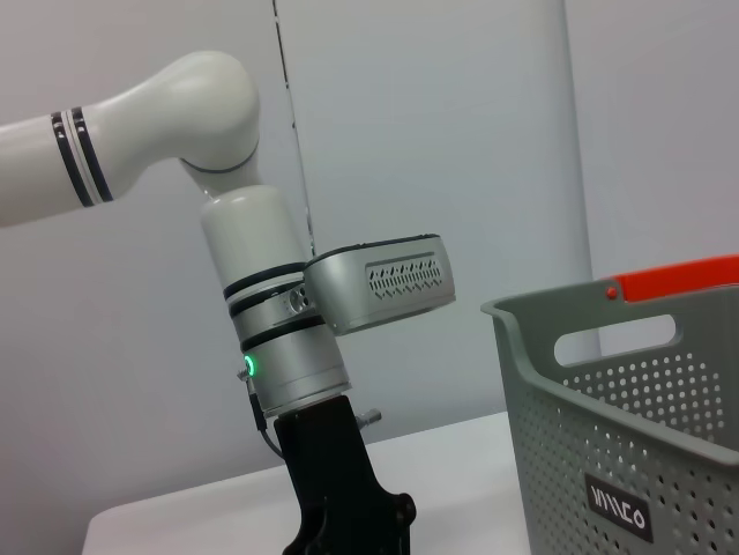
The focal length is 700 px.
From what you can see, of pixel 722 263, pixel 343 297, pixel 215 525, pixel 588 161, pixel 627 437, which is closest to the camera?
pixel 627 437

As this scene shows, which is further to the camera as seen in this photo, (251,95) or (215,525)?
(215,525)

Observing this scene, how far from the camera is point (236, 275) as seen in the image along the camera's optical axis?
478 millimetres

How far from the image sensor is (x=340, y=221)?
871 mm

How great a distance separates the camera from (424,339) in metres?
0.91

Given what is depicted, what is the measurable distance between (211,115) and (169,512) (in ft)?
1.47

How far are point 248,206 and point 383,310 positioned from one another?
12.7 cm

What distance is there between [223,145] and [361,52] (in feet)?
1.41

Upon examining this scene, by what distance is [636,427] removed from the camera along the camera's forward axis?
0.34 m

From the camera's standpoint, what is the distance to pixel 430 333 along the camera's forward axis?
91.2 cm

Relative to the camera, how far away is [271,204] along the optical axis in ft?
1.63

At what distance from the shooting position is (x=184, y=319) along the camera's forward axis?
2.758 ft

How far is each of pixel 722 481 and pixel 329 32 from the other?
0.69 meters

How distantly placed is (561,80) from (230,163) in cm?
56.1

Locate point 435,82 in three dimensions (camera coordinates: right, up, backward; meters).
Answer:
(0.074, 0.244, -0.873)

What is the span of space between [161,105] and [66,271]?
42.5 cm

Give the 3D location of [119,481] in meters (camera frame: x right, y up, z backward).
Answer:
(-0.305, -0.240, -0.838)

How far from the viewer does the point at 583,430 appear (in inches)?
15.64

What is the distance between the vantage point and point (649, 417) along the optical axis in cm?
58.0

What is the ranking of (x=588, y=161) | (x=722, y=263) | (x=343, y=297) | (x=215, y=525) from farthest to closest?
(x=588, y=161) → (x=215, y=525) → (x=722, y=263) → (x=343, y=297)

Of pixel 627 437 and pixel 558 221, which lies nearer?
pixel 627 437

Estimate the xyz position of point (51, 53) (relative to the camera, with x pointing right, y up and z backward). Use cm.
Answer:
(-35.9, 24.9, -78.0)

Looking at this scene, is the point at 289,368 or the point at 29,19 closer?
the point at 289,368
